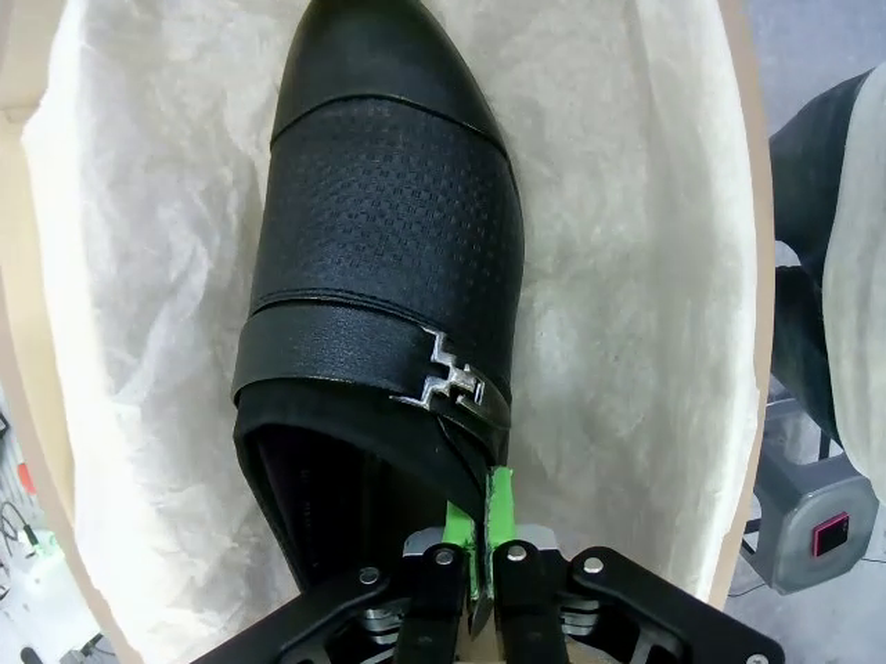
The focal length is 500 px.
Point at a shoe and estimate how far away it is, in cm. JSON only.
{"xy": [374, 372], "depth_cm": 11.5}
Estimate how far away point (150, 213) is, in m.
0.161
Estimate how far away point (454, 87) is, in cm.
14.4
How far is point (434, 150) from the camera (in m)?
0.136
